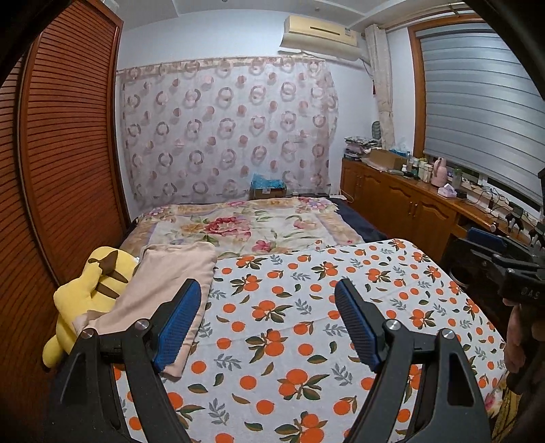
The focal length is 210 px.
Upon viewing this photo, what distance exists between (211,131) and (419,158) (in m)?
1.955

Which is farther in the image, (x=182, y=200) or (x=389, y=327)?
(x=182, y=200)

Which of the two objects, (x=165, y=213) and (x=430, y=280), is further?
(x=165, y=213)

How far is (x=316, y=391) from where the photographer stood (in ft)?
0.629

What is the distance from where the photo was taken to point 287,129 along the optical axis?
74.24 inches

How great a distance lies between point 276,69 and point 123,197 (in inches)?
68.00

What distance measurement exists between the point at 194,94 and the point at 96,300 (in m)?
1.867

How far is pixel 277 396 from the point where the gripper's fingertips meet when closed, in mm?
170

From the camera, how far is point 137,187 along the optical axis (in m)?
1.817

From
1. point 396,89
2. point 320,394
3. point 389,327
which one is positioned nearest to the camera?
point 389,327

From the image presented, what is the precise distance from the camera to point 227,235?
3.419 feet

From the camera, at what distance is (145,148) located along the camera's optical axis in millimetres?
1672

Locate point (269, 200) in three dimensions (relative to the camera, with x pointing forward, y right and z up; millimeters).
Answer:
(1467, 13, 202)

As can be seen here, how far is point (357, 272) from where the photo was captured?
1.264 ft

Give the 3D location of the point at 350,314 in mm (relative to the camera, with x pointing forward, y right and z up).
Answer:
(90, 40, -41)

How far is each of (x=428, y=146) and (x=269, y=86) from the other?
1581 millimetres

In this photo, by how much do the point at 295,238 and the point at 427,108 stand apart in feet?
5.744

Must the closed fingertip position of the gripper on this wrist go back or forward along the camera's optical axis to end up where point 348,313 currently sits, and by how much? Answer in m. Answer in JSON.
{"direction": "back", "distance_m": 0.038}

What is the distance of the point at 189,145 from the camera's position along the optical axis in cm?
177.1

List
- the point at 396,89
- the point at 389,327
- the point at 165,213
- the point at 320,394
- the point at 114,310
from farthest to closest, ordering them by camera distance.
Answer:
1. the point at 396,89
2. the point at 165,213
3. the point at 114,310
4. the point at 320,394
5. the point at 389,327

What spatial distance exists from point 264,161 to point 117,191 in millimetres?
1386

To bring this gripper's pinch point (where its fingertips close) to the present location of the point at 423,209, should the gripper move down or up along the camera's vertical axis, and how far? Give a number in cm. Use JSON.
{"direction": "up", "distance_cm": 17.4}

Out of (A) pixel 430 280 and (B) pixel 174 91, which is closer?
(A) pixel 430 280

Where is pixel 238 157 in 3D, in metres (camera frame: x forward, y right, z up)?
(1.927, -0.279, 0.688)

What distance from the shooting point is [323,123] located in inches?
74.59

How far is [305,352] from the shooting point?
0.802 ft

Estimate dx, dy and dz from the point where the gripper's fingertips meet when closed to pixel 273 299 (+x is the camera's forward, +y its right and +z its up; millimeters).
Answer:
(203, 10, -79)
